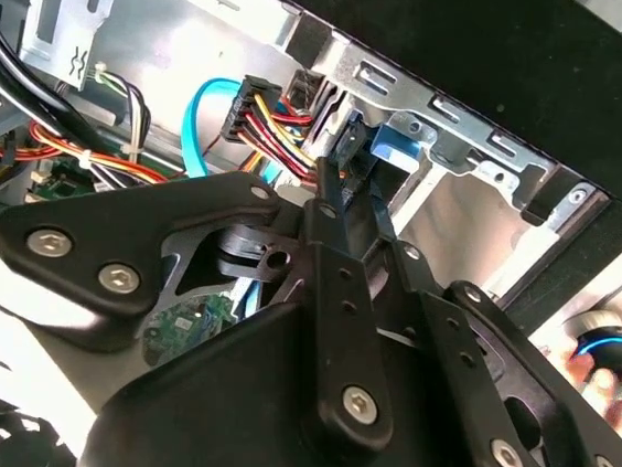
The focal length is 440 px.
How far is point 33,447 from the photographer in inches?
13.27

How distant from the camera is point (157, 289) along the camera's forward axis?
0.075 m

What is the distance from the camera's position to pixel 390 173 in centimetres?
15.5

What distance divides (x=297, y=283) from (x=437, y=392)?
36 mm

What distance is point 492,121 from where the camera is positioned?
12.3 cm

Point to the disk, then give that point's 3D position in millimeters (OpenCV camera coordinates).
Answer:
(394, 144), at (27, -29, 140)

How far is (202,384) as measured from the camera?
65 millimetres

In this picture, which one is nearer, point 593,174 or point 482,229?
point 593,174

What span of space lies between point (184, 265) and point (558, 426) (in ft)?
0.283

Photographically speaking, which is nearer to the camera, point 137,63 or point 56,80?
point 56,80

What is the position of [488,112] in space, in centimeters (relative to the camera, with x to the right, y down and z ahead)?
(5.0, -3.4, 12.1)

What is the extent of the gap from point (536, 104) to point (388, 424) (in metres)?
0.099

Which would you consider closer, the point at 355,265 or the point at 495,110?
the point at 355,265

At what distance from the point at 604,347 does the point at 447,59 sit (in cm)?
35.9

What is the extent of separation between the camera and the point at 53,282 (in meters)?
0.066

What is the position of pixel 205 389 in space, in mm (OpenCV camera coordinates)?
(-16, 23, 65)

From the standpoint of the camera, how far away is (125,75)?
0.287 meters

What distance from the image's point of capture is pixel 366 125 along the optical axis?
15.0 centimetres
